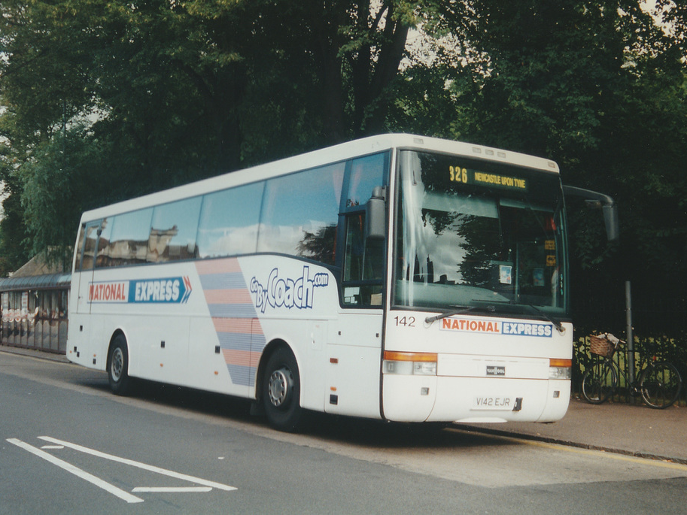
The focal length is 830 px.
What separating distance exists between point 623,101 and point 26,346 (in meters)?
27.5

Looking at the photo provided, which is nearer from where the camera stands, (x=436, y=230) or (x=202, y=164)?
(x=436, y=230)

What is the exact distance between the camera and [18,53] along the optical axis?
84.5ft

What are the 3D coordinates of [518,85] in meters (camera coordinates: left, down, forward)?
(-3.09, -3.04, 14.59)

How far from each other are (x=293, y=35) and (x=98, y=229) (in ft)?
23.1

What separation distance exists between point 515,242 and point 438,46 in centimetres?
1063

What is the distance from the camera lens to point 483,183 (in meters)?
9.73

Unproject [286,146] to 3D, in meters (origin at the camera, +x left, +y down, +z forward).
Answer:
(1.58, -3.07, 22.82)

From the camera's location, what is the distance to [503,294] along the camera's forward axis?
374 inches

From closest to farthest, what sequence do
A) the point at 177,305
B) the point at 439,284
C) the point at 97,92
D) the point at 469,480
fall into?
the point at 469,480, the point at 439,284, the point at 177,305, the point at 97,92

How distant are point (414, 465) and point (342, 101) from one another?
45.3 feet

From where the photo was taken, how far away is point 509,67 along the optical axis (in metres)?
14.8

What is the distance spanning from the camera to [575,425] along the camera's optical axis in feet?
38.6

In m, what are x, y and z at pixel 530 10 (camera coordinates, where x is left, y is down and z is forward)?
(-3.48, -4.59, 15.36)

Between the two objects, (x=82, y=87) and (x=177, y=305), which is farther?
(x=82, y=87)

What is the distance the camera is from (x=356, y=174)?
9929 millimetres

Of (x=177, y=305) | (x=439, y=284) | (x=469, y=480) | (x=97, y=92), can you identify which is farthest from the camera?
(x=97, y=92)

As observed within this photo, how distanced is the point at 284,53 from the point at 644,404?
1263 centimetres

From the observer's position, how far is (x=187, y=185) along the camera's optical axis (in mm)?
14550

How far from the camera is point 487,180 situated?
9774mm

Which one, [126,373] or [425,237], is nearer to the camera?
[425,237]

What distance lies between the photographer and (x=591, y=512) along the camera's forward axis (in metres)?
6.36

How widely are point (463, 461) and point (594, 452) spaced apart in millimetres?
1900
